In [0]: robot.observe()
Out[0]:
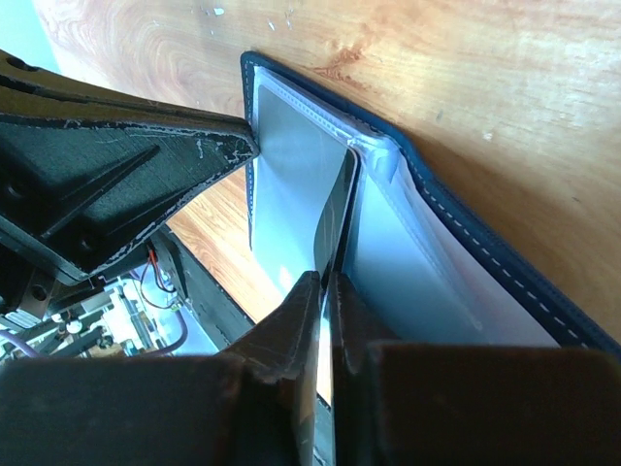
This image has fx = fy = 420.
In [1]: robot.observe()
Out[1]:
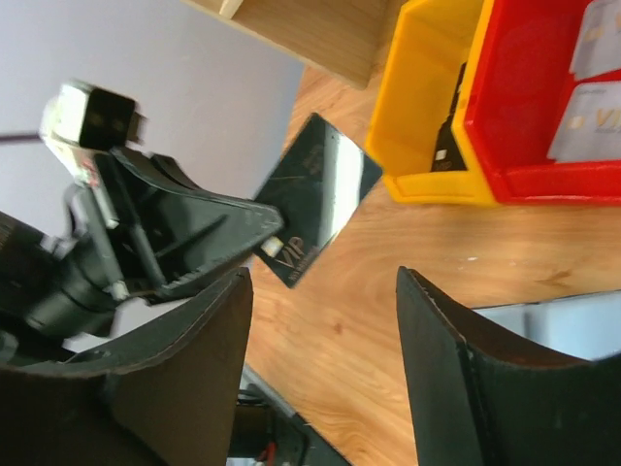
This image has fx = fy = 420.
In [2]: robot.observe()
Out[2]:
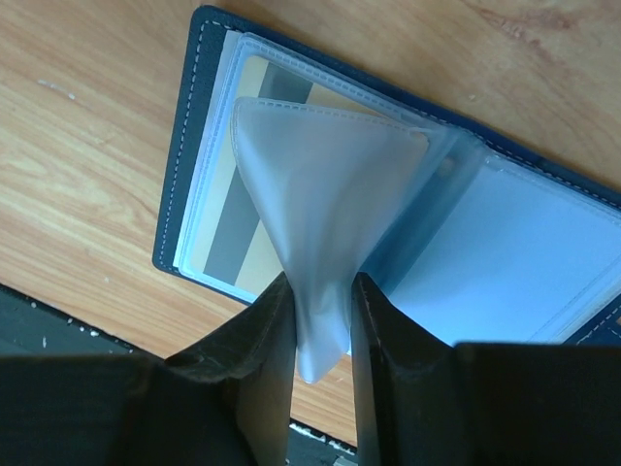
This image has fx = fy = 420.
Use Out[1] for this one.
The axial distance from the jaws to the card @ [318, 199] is 7.3 cm.
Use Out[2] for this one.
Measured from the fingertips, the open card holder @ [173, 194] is 5.7 cm away.
